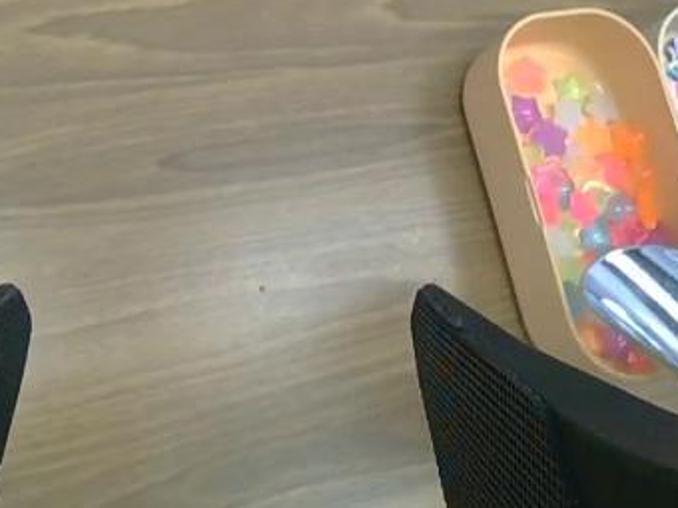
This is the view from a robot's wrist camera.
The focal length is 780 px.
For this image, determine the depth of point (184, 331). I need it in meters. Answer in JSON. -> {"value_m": 0.355}
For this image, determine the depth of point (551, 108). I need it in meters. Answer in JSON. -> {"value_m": 0.443}
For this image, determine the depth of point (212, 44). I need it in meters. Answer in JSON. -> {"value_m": 0.382}
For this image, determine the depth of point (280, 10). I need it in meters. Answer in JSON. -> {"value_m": 0.400}
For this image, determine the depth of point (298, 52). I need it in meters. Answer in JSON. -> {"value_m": 0.400}
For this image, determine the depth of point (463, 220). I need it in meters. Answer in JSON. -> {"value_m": 0.420}
